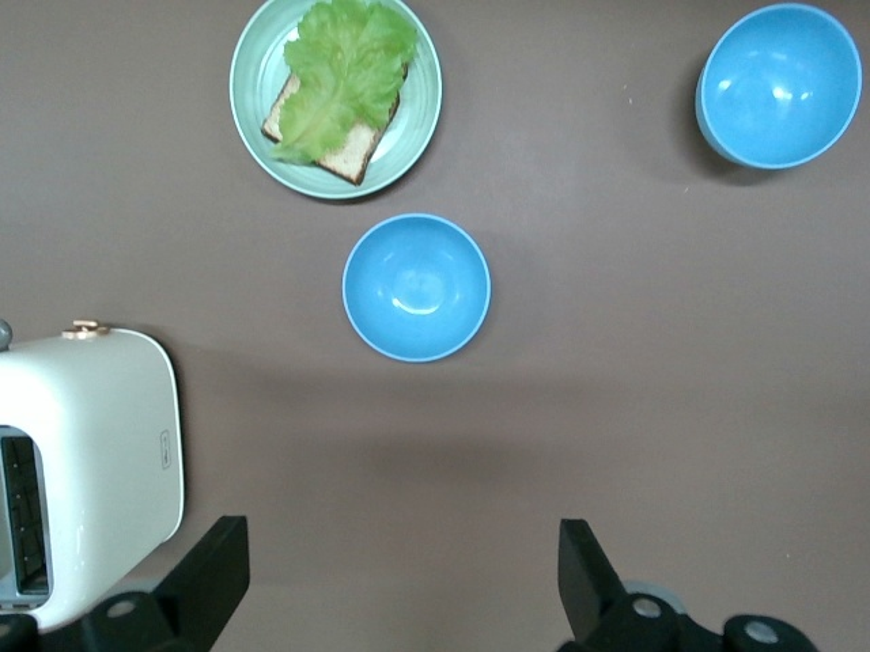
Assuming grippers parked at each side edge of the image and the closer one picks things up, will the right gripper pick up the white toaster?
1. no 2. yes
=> 1
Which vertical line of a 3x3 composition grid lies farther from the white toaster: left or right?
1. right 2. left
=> 1
